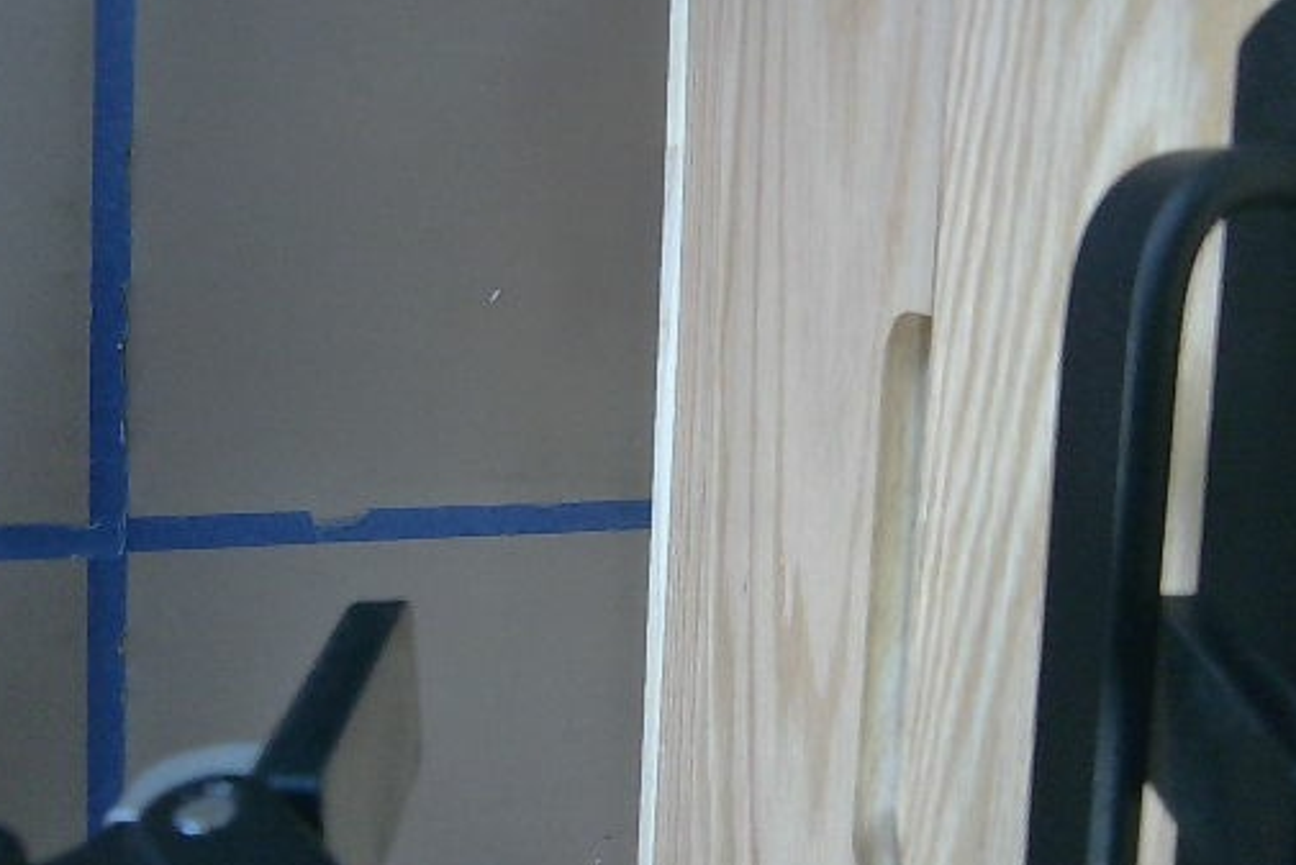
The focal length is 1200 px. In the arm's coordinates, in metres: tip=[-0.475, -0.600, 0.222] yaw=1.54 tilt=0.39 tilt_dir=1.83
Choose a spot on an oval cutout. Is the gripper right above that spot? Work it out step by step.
Oval cutout: at (889, 604)
Spot straight below the gripper: (471, 412)
Gap right in the image ≈ 0.058 m
Gap up in the image ≈ -0.023 m
Image right, in the arm's axes = (cos(yaw), sin(yaw)) = (cos(1.54), sin(1.54)) = (0.031, 1.000)
Image up, in the arm's axes = (-sin(yaw), cos(yaw)) = (-1.000, 0.031)
Move = gap right * image right + gap up * image up = 0.058 * (0.031, 1.000) + (-0.023) * (-1.000, 0.031) = (0.025, 0.057) m
Goal = tip + move = (-0.475, -0.600) + (0.025, 0.057) = (-0.450, -0.543) m
Distance to move = sqrt(0.025^2 + 0.057^2) = 0.062 m
Lined up (within 0.02 m)? 0.062 >= 0.02, so no
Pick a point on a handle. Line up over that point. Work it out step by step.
Handle: at (1115, 583)
Spot straight below the gripper: (471, 412)
Gap right in the image ≈ 0.026 m
Gap up in the image ≈ 0.014 m (measured in the arm's xy plane; from this camera angle, the point appears below the landing spot)
Image right, in the arm's axes = (cos(yaw), sin(yaw)) = (cos(1.54), sin(1.54)) = (0.031, 1.000)
Image up, in the arm's axes = (-sin(yaw), cos(yaw)) = (-1.000, 0.031)
Move = gap right * image right + gap up * image up = 0.026 * (0.031, 1.000) + 0.014 * (-1.000, 0.031) = (-0.013, 0.026) m
Goal = tip + move = (-0.475, -0.600) + (-0.013, 0.026) = (-0.488, -0.574) m
Distance to move = sqrt((-0.013)^2 + 0.026^2) = 0.029 m
Lined up before the move (within 0.02 m)? 0.029 >= 0.02, so no
